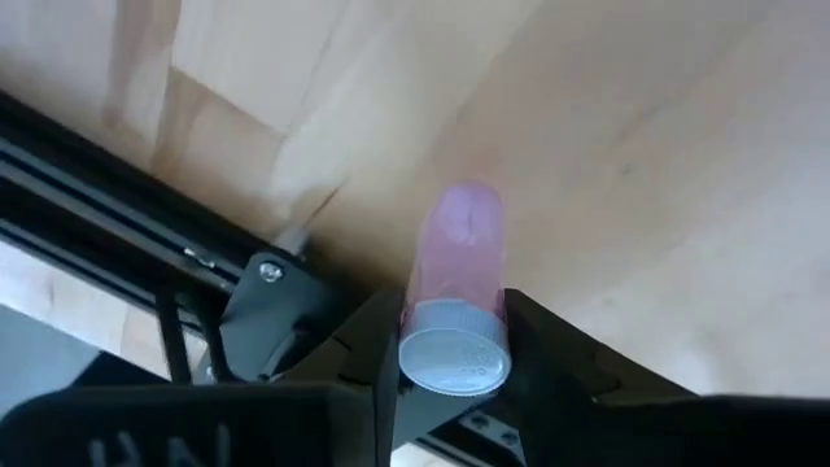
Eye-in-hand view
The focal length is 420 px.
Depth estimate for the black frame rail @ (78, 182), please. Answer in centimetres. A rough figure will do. Roughly 17 cm from the viewpoint.
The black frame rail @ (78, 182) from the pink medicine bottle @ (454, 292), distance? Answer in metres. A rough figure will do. Around 0.17 m, point to point.
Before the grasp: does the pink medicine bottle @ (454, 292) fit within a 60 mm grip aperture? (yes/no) yes
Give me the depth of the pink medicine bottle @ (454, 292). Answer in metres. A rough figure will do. Close to 0.10 m.
